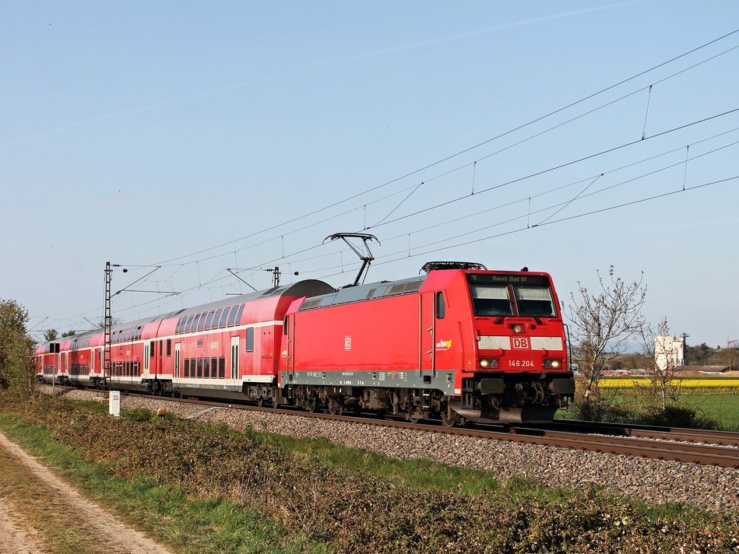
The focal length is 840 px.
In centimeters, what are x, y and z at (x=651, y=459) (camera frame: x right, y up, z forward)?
(482, -313, 1439)

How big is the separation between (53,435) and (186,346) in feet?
56.3

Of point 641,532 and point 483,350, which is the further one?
point 483,350

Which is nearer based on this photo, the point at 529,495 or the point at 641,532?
the point at 641,532

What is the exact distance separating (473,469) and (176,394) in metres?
36.3

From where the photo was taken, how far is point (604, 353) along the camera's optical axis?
2929cm

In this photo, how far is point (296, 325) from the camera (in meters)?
29.6

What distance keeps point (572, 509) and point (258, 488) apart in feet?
18.6

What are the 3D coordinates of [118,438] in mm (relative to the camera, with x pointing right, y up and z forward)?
(-5559, -3586, 18657)

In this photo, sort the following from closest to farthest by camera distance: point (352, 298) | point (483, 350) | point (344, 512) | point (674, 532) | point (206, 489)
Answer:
point (674, 532)
point (344, 512)
point (206, 489)
point (483, 350)
point (352, 298)

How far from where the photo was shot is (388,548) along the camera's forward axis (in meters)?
8.55

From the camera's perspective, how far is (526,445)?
16.7m

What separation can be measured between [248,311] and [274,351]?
12.0 ft

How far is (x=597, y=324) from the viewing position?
29445 millimetres

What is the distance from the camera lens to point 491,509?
28.6 ft

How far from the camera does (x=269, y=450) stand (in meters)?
15.9

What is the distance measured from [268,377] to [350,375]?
715 centimetres

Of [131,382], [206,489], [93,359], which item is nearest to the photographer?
[206,489]

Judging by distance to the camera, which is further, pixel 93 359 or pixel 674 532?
pixel 93 359

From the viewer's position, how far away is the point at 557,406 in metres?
20.4

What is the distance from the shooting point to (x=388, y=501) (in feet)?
32.1

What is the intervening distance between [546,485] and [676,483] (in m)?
1.93

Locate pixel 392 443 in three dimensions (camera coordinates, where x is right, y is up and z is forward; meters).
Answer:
(0.53, -3.77, 18.96)
